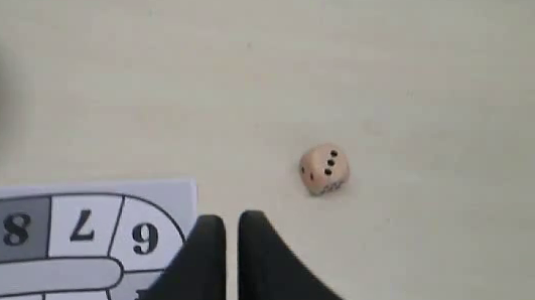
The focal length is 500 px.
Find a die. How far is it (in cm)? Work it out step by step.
Pixel: (323, 163)
Opposite edges: (301, 177), (346, 159)
Size in pixels = √((346 − 301)² + (177 − 159)²) = 48 px
Physical size ≈ 3.6 cm
Distance from the camera = focal length × physical size / size in pixels = 500 × 3.6 / 48 = 37.5 cm
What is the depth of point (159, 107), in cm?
41.4
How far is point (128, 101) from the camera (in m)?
0.415
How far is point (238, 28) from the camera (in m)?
0.454
